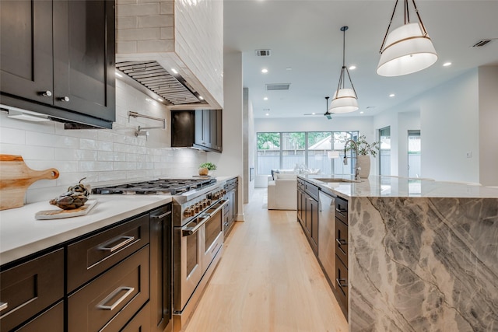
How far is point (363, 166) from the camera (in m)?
3.324
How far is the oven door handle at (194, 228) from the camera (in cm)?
162.9
